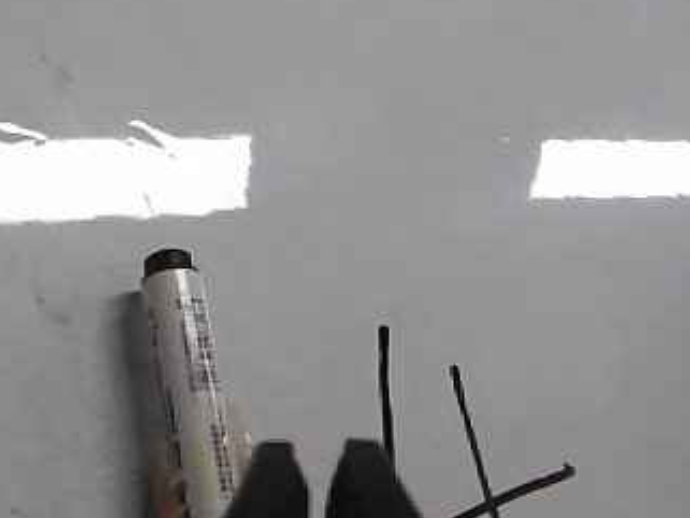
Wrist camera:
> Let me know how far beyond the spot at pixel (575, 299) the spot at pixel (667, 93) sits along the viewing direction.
Approximately 0.073m.
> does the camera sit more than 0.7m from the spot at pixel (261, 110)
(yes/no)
No
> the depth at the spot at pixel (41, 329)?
That's 0.268m.
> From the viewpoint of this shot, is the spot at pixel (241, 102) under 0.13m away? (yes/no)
No
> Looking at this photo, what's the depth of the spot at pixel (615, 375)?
It's 0.376m away.
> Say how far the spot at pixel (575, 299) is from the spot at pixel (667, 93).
Approximately 0.124m.
